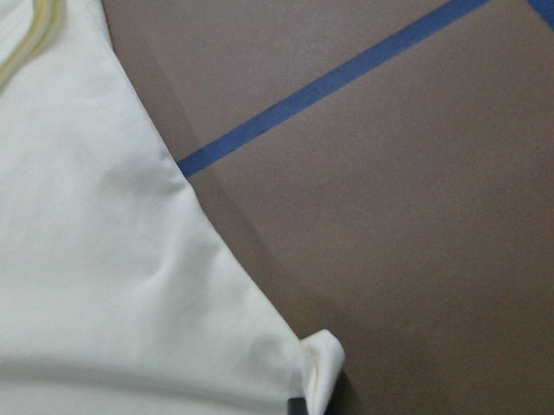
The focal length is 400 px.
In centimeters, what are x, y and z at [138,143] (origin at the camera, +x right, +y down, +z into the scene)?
(-6.8, -3.1, 19.6)

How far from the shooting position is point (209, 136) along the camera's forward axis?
0.652ft

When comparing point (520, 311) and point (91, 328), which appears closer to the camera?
point (520, 311)

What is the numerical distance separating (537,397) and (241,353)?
0.373ft

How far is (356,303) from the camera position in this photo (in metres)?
0.168

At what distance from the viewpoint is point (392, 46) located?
0.190 meters

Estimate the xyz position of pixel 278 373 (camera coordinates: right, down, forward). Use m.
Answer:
(0.000, 0.067, 0.160)

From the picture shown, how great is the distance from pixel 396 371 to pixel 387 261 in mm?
44

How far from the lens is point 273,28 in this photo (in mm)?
205

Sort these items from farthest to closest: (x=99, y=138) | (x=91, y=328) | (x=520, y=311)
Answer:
(x=99, y=138) → (x=91, y=328) → (x=520, y=311)

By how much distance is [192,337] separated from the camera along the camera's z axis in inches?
6.72

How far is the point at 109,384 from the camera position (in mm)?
177

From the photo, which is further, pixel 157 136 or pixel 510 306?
pixel 157 136

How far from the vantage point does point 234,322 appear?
170 millimetres

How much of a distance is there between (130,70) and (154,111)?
0.030 meters

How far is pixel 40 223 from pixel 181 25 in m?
0.127

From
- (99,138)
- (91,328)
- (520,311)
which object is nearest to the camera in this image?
(520,311)

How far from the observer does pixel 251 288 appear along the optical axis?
175mm

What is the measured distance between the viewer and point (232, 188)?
0.190 m

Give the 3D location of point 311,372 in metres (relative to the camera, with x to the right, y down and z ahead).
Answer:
(0.013, 0.065, 0.156)

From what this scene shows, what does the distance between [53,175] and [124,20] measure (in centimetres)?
9.6

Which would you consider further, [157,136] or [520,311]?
[157,136]
